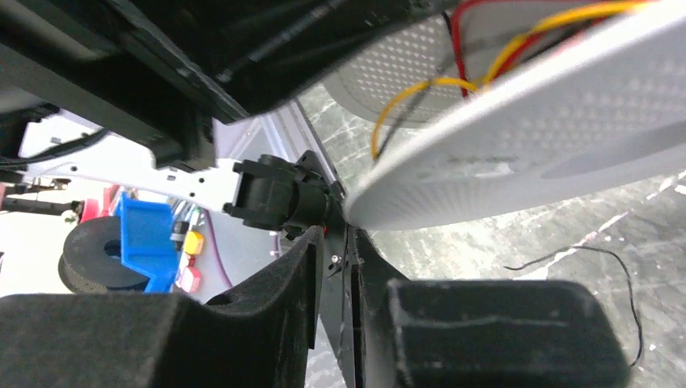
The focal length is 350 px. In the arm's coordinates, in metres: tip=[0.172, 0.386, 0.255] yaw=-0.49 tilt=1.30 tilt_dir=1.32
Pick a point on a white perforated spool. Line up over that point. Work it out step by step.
White perforated spool: at (573, 131)
Spot straight below the gripper: (519, 279)
Gap right in the picture ≈ 0.094 m
Gap up in the picture ≈ -0.001 m
Picture right, in the arm's axes = (cos(yaw), sin(yaw)) = (cos(-0.49), sin(-0.49)) = (0.882, -0.471)
Picture up, in the arm's axes = (-sin(yaw), cos(yaw)) = (0.471, 0.882)
Move = gap right × picture right + gap up × picture up = 0.094 × (0.882, -0.471) + (-0.001) × (0.471, 0.882) = (0.082, -0.045) m
Goal = tip + move = (0.172, 0.386) + (0.082, -0.045) = (0.254, 0.341) m
Distance to move = √(0.082² + (-0.045)²) = 0.094 m
Already lined up (within 0.02 m)? 0.094 ≥ 0.02, so no
